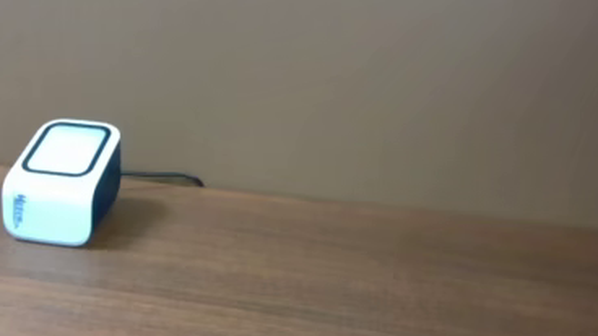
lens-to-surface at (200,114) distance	610 mm
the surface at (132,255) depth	475 mm
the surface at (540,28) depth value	568 mm
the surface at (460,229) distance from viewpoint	606 mm
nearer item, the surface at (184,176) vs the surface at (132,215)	The surface at (132,215)
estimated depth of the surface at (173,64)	589 mm
